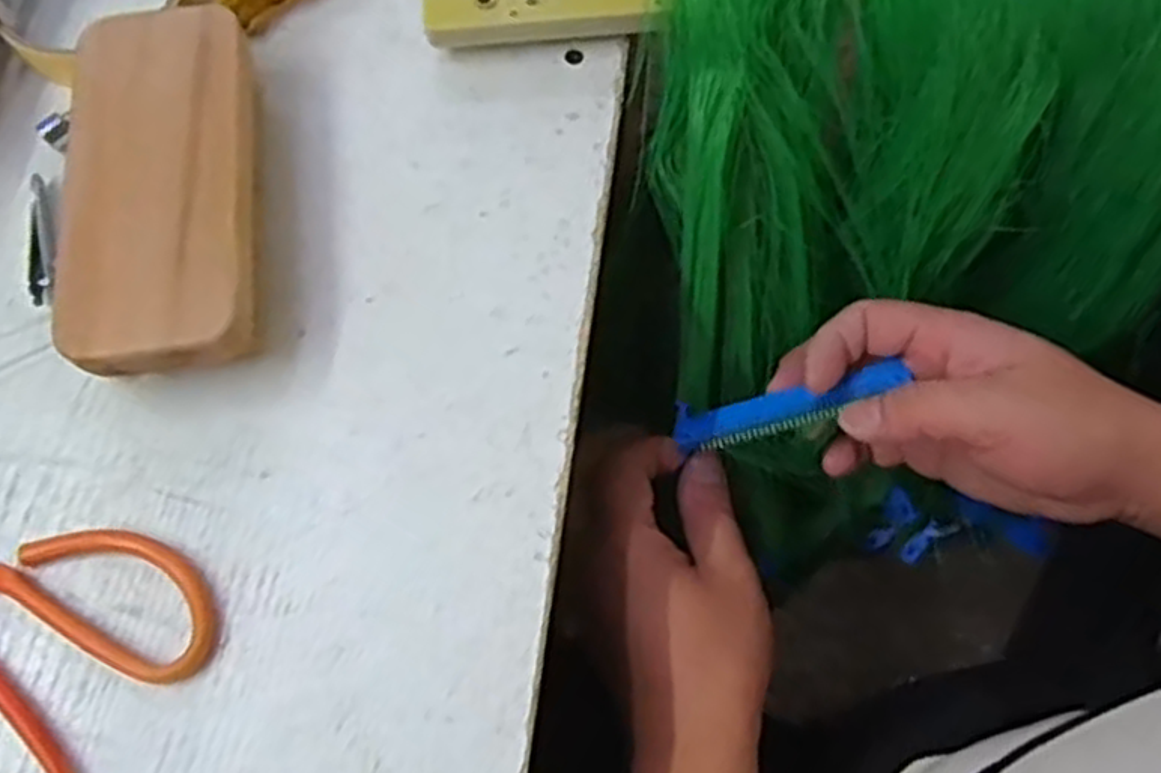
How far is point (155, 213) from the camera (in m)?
0.327
